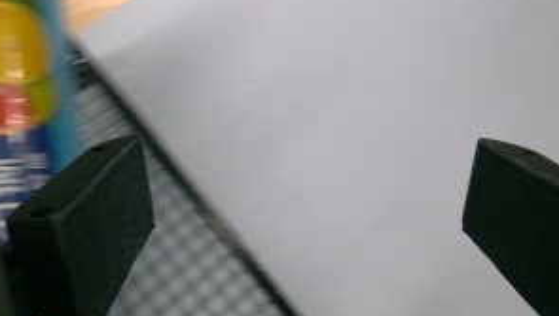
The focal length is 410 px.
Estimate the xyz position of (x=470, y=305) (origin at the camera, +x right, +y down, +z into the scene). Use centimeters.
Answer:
(12.1, 9.4, 25.6)

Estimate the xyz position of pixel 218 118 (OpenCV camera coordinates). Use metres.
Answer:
(-0.045, -0.029, 0.305)

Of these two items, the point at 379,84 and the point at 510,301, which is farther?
the point at 379,84

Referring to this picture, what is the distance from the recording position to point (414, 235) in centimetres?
27.3

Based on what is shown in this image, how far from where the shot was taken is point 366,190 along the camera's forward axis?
0.935 ft

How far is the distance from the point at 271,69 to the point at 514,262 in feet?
0.842

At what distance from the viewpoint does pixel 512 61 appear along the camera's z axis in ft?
1.051

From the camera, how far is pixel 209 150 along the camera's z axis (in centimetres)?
29.6

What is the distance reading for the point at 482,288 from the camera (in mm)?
260

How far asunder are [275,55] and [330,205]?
12.6 centimetres

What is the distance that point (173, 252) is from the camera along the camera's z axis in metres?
0.266

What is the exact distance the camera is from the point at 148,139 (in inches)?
11.64

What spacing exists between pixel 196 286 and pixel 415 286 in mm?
141

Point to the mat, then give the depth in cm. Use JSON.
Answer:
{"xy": [372, 86], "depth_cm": 31.4}

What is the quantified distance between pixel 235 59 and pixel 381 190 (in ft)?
0.492

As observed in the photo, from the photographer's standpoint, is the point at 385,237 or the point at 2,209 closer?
the point at 2,209

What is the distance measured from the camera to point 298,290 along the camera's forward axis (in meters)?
0.261

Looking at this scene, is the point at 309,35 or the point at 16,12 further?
the point at 309,35
